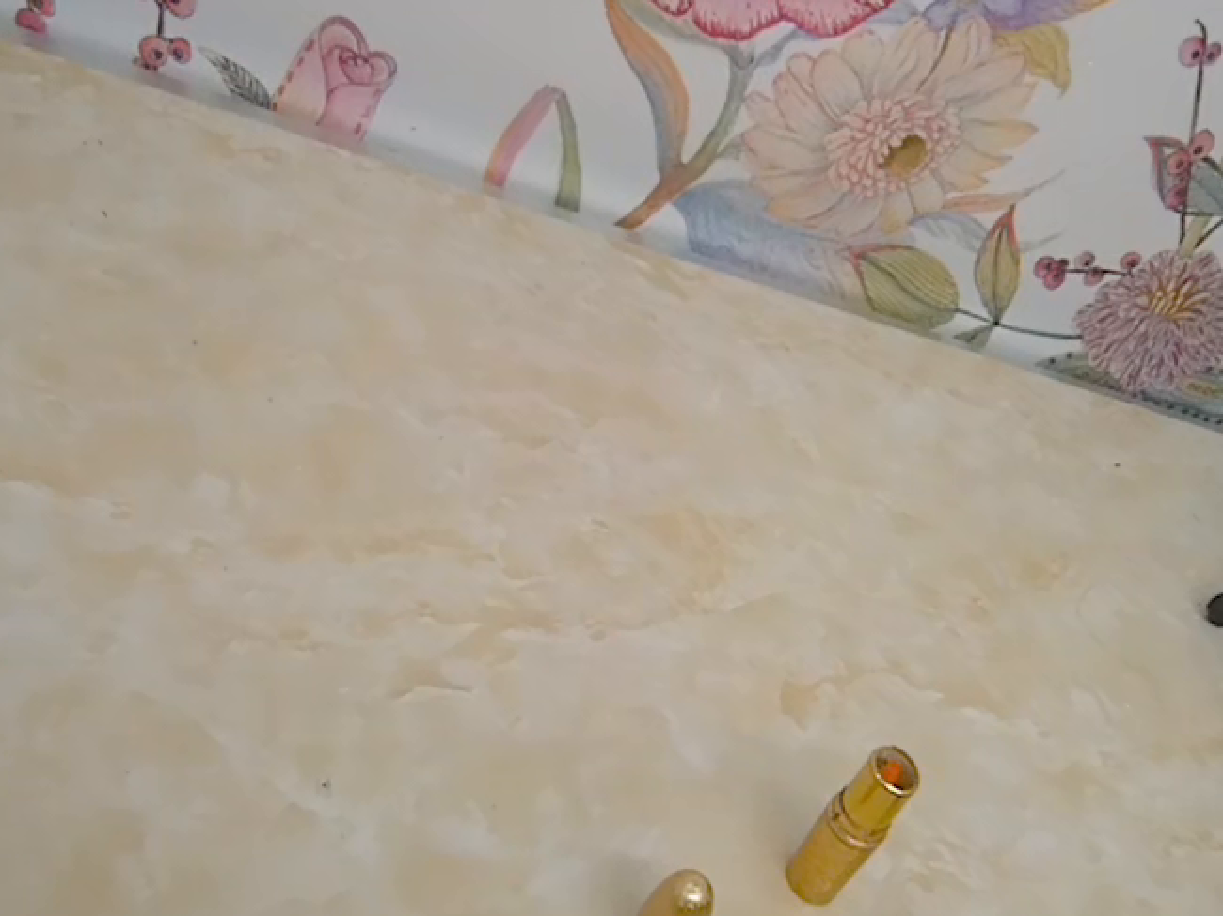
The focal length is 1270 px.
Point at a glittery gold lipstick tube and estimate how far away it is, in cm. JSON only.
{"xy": [855, 826], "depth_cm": 38.1}
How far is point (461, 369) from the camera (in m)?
0.517
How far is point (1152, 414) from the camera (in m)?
0.686
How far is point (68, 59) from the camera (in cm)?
56.2
